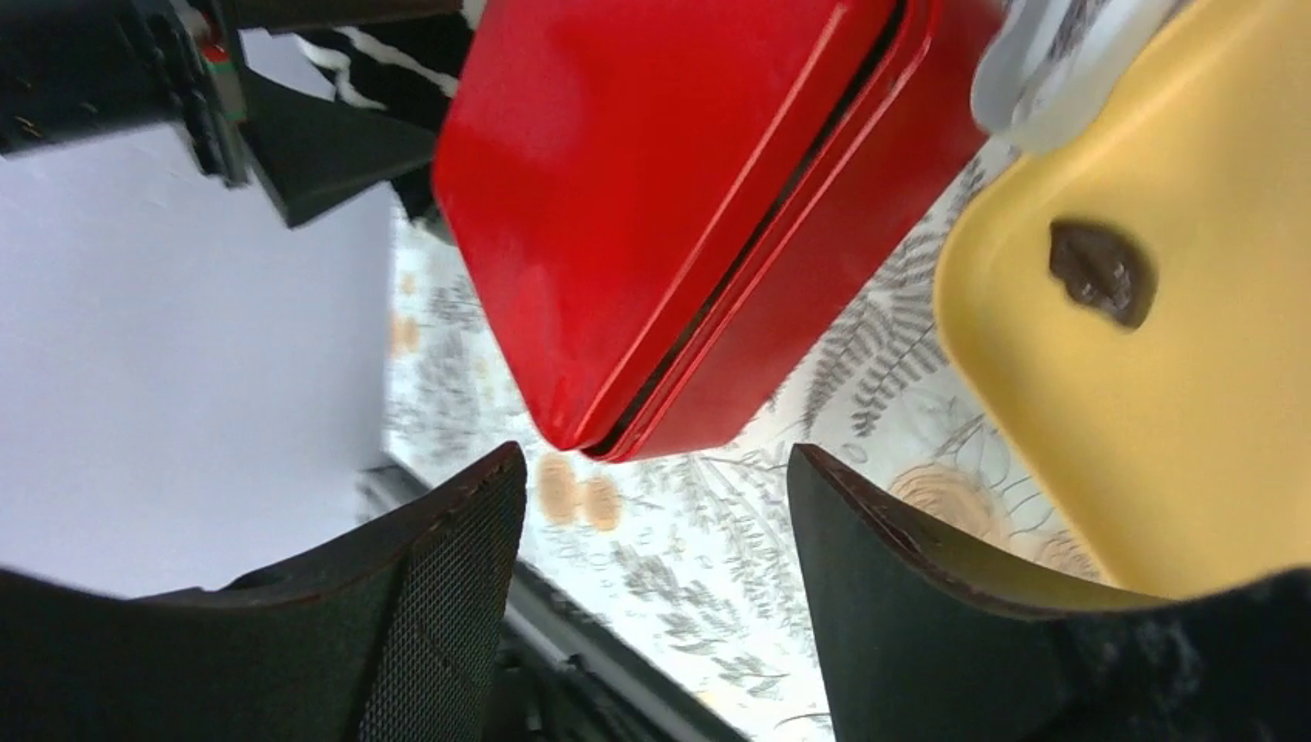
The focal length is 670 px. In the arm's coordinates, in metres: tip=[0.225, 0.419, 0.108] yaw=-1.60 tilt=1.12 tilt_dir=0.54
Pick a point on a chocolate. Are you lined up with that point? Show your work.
Chocolate: at (1099, 263)
Spot straight below the gripper: (891, 430)
Gap right in the picture ≈ 0.063 m
Gap up in the picture ≈ 0.046 m
Picture right, in the arm's axes = (cos(yaw), sin(yaw)) = (cos(-1.60), sin(-1.60)) = (-0.029, -1.000)
Picture up, in the arm's axes = (-sin(yaw), cos(yaw)) = (1.000, -0.029)
Move = gap right * picture right + gap up * picture up = 0.063 * (-0.029, -1.000) + 0.046 * (1.000, -0.029) = (0.044, -0.064) m
Goal = tip + move = (0.225, 0.419) + (0.044, -0.064) = (0.269, 0.355) m
Distance to move = sqrt(0.044^2 + (-0.064)^2) = 0.078 m
Lined up (within 0.02 m)? 0.078 >= 0.02, so no
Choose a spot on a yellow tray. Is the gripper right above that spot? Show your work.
Yellow tray: at (1154, 416)
Spot straight below the gripper: (891, 430)
Gap right in the picture ≈ 0.072 m
Gap up in the picture ≈ 0.009 m
Picture right, in the arm's axes = (cos(yaw), sin(yaw)) = (cos(-1.60), sin(-1.60)) = (-0.029, -1.000)
Picture up, in the arm's axes = (-sin(yaw), cos(yaw)) = (1.000, -0.029)
Move = gap right * picture right + gap up * picture up = 0.072 * (-0.029, -1.000) + 0.009 * (1.000, -0.029) = (0.007, -0.072) m
Goal = tip + move = (0.225, 0.419) + (0.007, -0.072) = (0.232, 0.347) m
Distance to move = sqrt(0.007^2 + (-0.072)^2) = 0.072 m
Lined up (within 0.02 m)? 0.072 >= 0.02, so no
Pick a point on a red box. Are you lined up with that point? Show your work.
Red box: at (702, 150)
Spot straight below the gripper: (891, 430)
Gap right in the picture ≈ -0.011 m
Gap up in the picture ≈ 0.078 m
Picture right, in the arm's axes = (cos(yaw), sin(yaw)) = (cos(-1.60), sin(-1.60)) = (-0.029, -1.000)
Picture up, in the arm's axes = (-sin(yaw), cos(yaw)) = (1.000, -0.029)
Move = gap right * picture right + gap up * picture up = -0.011 * (-0.029, -1.000) + 0.078 * (1.000, -0.029) = (0.078, 0.009) m
Goal = tip + move = (0.225, 0.419) + (0.078, 0.009) = (0.303, 0.428) m
Distance to move = sqrt(0.078^2 + 0.009^2) = 0.079 m
Lined up (within 0.02 m)? 0.079 >= 0.02, so no
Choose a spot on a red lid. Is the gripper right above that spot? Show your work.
Red lid: at (639, 112)
Spot straight below the gripper: (891, 430)
Gap right in the picture ≈ -0.038 m
Gap up in the picture ≈ 0.096 m
Picture right, in the arm's axes = (cos(yaw), sin(yaw)) = (cos(-1.60), sin(-1.60)) = (-0.029, -1.000)
Picture up, in the arm's axes = (-sin(yaw), cos(yaw)) = (1.000, -0.029)
Move = gap right * picture right + gap up * picture up = -0.038 * (-0.029, -1.000) + 0.096 * (1.000, -0.029) = (0.097, 0.035) m
Goal = tip + move = (0.225, 0.419) + (0.097, 0.035) = (0.322, 0.454) m
Distance to move = sqrt(0.097^2 + 0.035^2) = 0.103 m
Lined up (within 0.02 m)? 0.103 >= 0.02, so no
